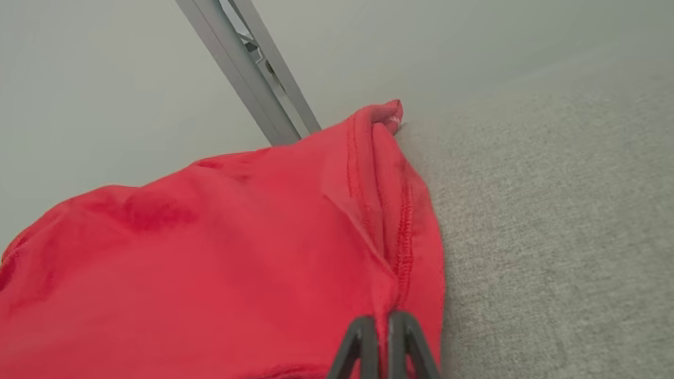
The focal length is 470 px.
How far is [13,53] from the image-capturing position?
25.26 inches

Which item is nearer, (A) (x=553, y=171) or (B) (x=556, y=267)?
(B) (x=556, y=267)

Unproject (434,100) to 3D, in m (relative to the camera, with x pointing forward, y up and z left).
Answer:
(0.595, 0.107, -0.120)

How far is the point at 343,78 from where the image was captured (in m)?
0.603

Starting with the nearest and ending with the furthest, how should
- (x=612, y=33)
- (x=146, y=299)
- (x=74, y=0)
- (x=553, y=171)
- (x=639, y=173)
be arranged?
(x=639, y=173)
(x=553, y=171)
(x=146, y=299)
(x=612, y=33)
(x=74, y=0)

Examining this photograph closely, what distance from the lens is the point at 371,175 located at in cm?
18.4

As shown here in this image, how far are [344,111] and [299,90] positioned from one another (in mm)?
61

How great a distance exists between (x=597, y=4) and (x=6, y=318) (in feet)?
1.897

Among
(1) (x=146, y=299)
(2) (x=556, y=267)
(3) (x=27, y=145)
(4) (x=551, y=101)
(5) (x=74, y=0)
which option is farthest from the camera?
(3) (x=27, y=145)

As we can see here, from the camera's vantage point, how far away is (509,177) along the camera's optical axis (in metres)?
0.198

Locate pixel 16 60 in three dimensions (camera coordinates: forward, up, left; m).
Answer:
(0.646, 0.156, 0.397)

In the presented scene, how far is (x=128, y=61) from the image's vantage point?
626mm

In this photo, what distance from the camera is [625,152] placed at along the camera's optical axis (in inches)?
6.95

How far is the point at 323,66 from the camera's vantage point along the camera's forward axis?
60.0cm

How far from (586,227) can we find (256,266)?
0.125 m

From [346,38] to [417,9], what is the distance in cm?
8.5

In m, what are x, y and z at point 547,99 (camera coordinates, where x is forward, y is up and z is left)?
(0.250, 0.047, -0.111)

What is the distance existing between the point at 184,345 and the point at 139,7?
20.31 inches

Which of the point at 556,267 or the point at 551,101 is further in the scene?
the point at 551,101

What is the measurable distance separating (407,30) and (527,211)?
430 mm

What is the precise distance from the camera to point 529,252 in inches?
6.01

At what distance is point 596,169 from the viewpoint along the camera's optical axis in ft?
0.575
